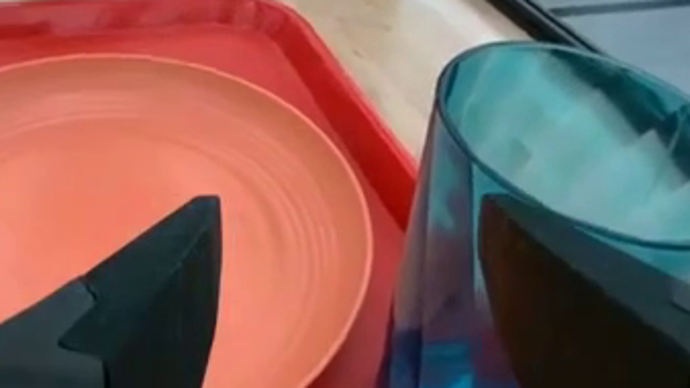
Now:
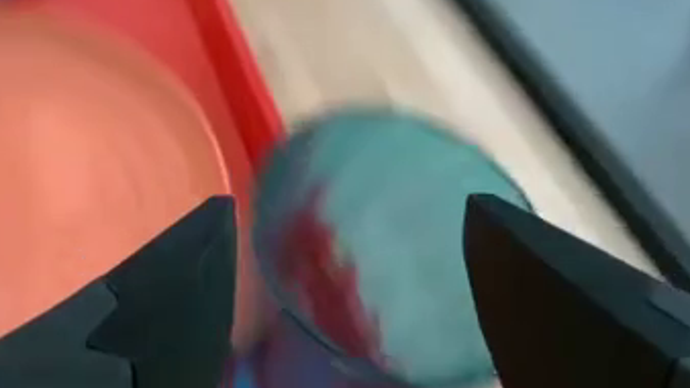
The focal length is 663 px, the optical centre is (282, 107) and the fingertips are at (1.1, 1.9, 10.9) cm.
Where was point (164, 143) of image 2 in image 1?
[288, 164]
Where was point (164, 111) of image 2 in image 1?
[279, 134]
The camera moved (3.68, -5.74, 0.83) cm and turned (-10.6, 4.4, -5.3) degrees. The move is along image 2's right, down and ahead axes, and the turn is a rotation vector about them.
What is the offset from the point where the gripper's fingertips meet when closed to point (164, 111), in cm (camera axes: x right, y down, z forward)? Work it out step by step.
Match in image 1: (279, 134)
Lens distortion: small
Without the rotation = (279, 134) rotated by (10.6, -4.4, 5.3) degrees = (231, 8)
Shift in y = 8 - 111 = -103 px
Pixels from centre = 8 - 107 = -99 px
Depth = (focal length * move down - pixels from centre * move ahead) / shift = (663 * (-5.74) - (-99) * 0.83) / (-103) = (-3805.62 - (-82.17)) / (-103) = -3723.45 / (-103) = 36.1 cm
Right of the camera = (x - centre x) * depth / focal length = (164 - 282) * 36.1 / 663 = -6.4 cm
Down from the camera = (y - centre y) * depth / focal length = (111 - 107) * 36.1 / 663 = 0.2 cm
Offset = (right, down, depth) - fingertips = (-6.4, 0.2, 36.1) - (1.1, 1.9, 10.9) = (-7.5, -1.7, 25.2) cm
Between the fingers? no
